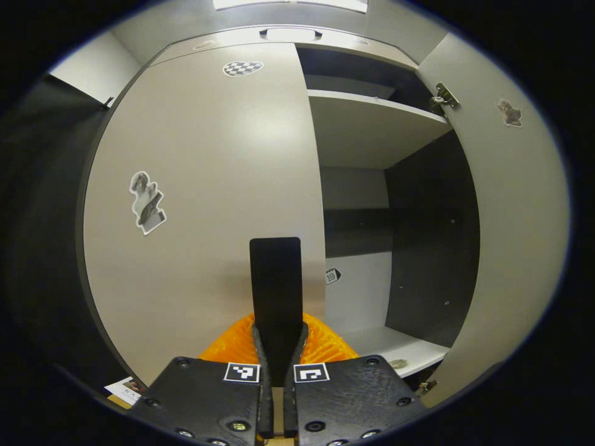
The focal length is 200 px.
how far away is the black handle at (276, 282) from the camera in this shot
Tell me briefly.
Looks like 108 mm.

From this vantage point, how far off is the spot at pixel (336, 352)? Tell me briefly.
Looks like 81 mm.

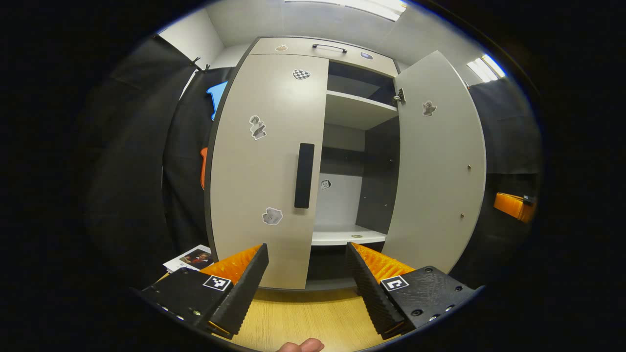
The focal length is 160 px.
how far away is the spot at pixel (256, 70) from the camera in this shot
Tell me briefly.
Looks like 300 mm.

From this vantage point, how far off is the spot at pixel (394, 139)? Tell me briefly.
Looks like 442 mm.

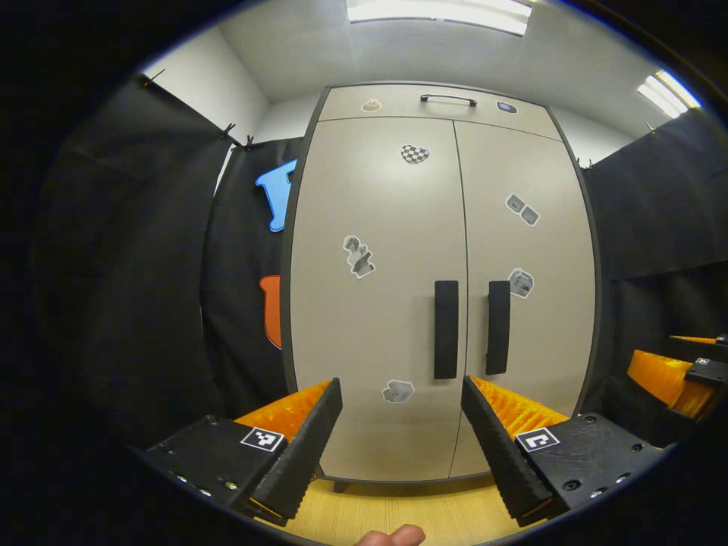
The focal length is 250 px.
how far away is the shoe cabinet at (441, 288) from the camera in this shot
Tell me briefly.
Looks like 278 mm.

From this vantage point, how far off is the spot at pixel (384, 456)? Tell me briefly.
Looks like 300 mm.

